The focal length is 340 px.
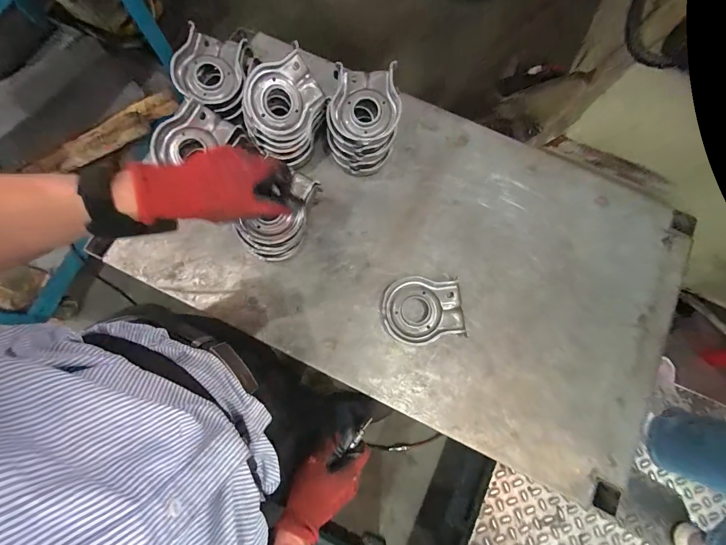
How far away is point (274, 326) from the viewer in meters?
0.524

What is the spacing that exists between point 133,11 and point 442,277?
5.101ft

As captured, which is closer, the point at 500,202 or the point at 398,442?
the point at 500,202

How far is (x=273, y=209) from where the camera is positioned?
370 millimetres

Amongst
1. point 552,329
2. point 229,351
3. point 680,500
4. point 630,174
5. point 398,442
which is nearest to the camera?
point 229,351

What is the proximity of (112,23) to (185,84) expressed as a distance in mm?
1397

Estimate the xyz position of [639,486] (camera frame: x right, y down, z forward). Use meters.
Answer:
(0.736, 0.570, 0.900)

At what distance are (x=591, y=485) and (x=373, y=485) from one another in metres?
0.884

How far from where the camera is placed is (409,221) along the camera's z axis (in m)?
0.570

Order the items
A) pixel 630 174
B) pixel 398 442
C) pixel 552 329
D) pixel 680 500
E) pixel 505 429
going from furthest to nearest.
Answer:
pixel 398 442, pixel 680 500, pixel 630 174, pixel 552 329, pixel 505 429

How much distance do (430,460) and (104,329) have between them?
3.749ft

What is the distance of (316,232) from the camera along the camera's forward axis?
557mm

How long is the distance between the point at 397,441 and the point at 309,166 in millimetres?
1008

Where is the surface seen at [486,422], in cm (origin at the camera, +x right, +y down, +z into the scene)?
(18.3, 22.2, 49.9)

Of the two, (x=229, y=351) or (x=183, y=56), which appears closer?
(x=229, y=351)

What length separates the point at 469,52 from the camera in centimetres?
130.8

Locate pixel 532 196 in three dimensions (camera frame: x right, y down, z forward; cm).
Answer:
(29.1, -13.1, 58.2)

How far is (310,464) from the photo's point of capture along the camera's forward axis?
16.58 inches

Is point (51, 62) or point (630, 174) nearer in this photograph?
point (630, 174)

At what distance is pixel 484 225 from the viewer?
0.571 m

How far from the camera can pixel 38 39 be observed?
1273mm

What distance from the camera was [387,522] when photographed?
118.1 cm

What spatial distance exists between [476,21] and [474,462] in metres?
1.578
